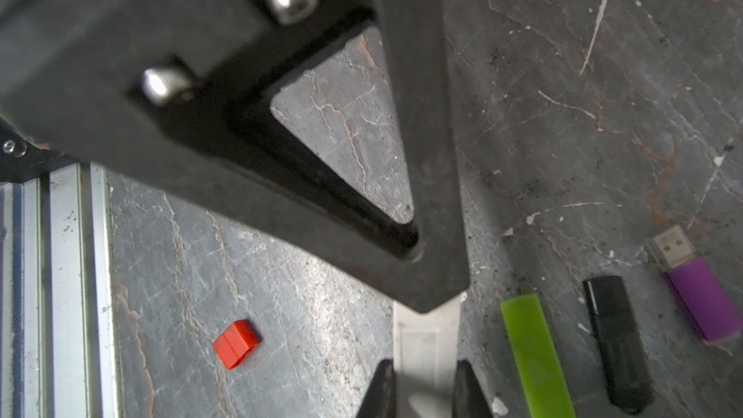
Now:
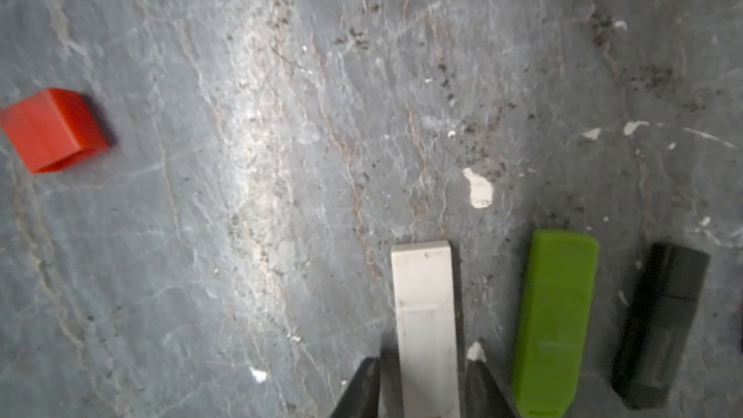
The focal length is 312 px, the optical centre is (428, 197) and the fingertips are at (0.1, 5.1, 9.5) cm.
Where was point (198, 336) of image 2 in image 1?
out of view
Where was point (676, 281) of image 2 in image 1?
[603, 302]
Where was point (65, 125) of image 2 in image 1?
[241, 338]
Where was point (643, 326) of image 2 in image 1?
[600, 342]
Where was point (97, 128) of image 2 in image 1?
[253, 335]
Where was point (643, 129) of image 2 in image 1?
[538, 217]
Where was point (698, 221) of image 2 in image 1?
[606, 256]
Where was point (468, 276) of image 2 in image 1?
[471, 349]
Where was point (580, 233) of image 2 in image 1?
[529, 293]
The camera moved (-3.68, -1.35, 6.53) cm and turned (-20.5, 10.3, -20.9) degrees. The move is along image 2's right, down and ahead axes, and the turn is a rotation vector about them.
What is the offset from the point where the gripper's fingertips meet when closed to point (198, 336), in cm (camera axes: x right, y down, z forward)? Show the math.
In image 1: out of view, so can't triangulate
Estimated depth ≈ 9.9 cm
Right of the camera ≈ -7.3 cm
Down from the camera ≈ 4.1 cm
Offset = (right, down, depth) - fingertips = (-7.3, 4.1, 9.9) - (0.1, 5.1, 9.5) = (-7.4, -1.0, 0.4) cm
Between the fingers? no
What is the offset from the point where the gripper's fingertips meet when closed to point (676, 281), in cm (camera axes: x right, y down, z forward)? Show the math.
In image 1: (603, 302)
Lens distortion: small
With the camera's turn undone = (603, 302) rotated by (20.5, -10.3, 20.9) degrees = (504, 223)
Disparity in x = 504 - 676 = -172 px
Pixels from centre = 504 - 428 = 76 px
Depth = (focal length · move right - pixels from centre · move ahead) / disparity = (312 · (-3.68) - 76 · 6.53) / (-172) = (-1148.16 - 496.28) / (-172) = -1644.44 / (-172) = 9.6 cm
Right of the camera ≈ 7.7 cm
Down from the camera ≈ 2.4 cm
Offset = (right, down, depth) - fingertips = (7.7, 2.4, 9.6) - (0.1, 5.1, 9.5) = (7.6, -2.7, 0.1) cm
Between the fingers? no
